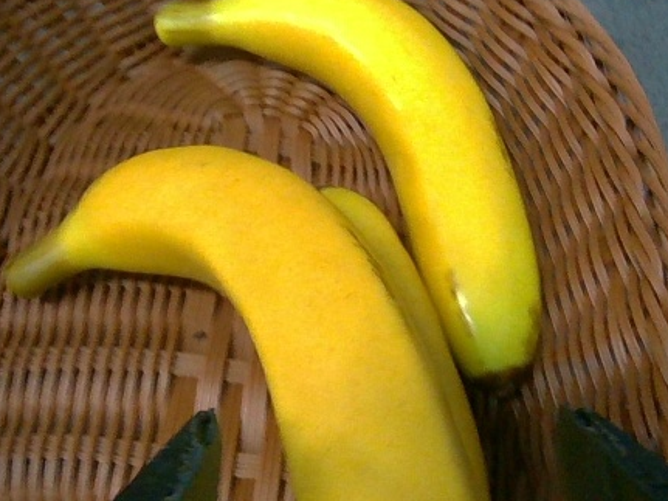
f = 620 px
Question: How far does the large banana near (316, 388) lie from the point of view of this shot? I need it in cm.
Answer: 13.3 cm

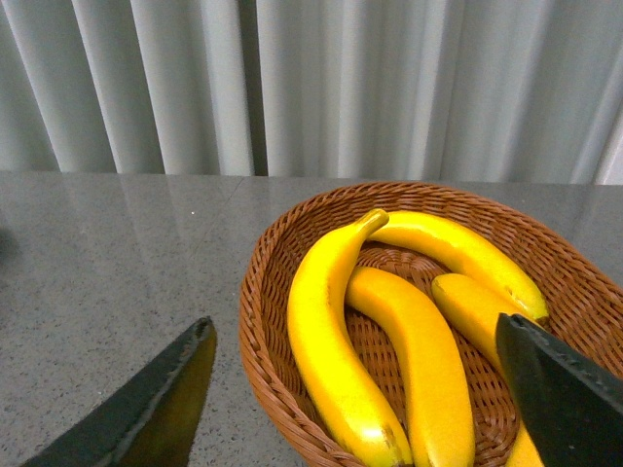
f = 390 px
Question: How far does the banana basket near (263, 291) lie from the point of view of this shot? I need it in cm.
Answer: 28.2 cm

